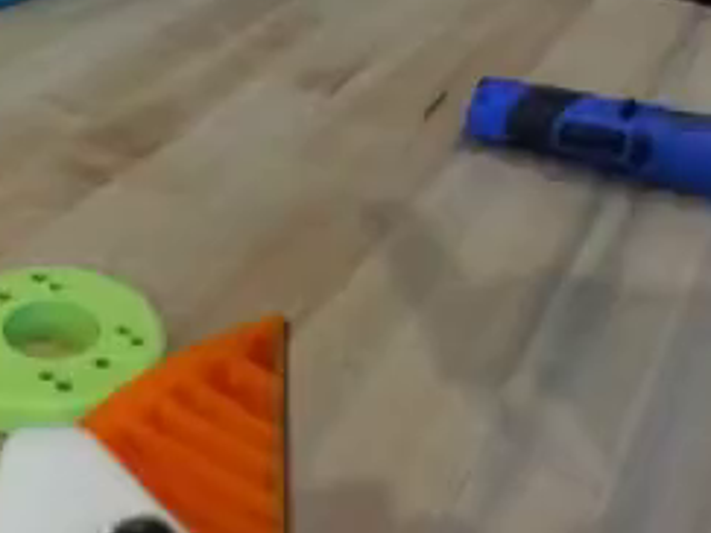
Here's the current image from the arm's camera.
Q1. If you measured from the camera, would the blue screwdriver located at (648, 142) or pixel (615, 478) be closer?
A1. Pixel (615, 478)

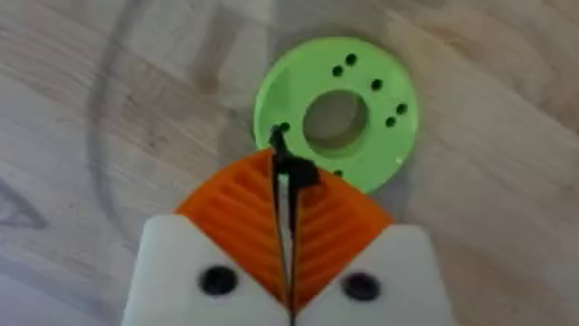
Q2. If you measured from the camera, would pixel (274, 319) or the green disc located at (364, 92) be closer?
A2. Pixel (274, 319)

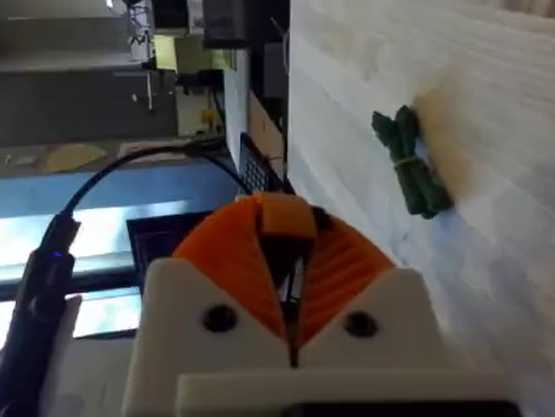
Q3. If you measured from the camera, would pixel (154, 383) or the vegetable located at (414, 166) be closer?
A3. Pixel (154, 383)

